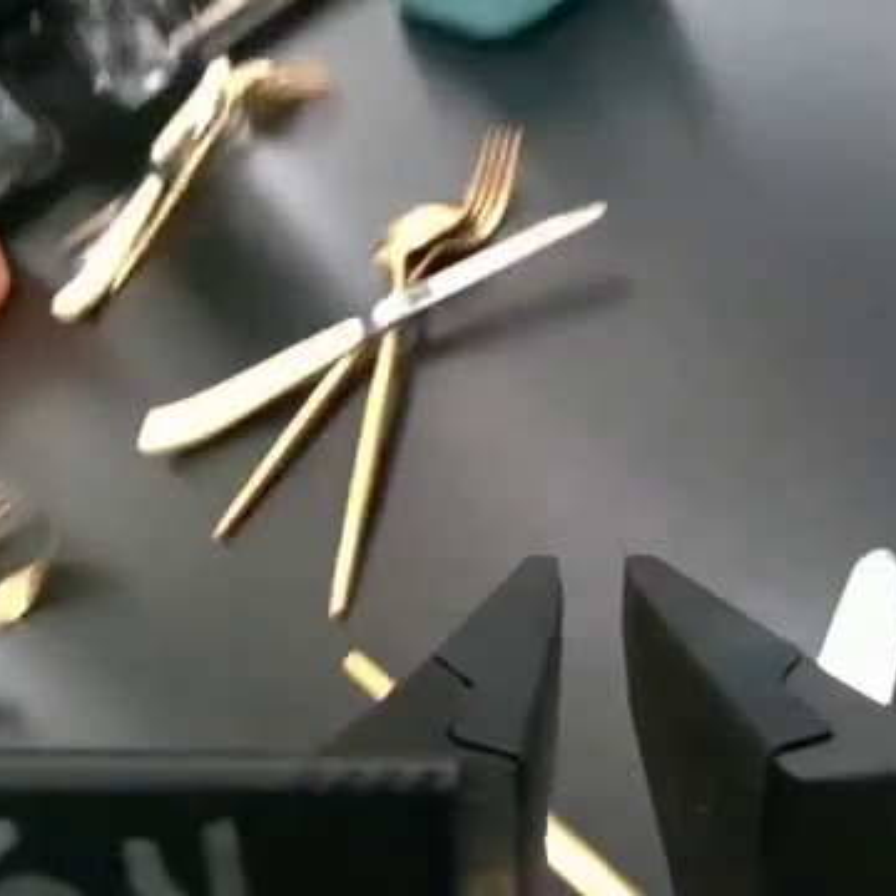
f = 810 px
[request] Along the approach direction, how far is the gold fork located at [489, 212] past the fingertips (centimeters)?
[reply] 26.7 centimeters
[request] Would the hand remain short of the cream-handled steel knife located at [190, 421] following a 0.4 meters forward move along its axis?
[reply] no
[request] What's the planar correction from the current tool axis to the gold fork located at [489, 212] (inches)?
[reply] left 0.9 inches; up 1.2 inches
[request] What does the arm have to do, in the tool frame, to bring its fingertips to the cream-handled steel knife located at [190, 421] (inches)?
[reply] left 5.9 inches; down 2.0 inches; forward 8.9 inches
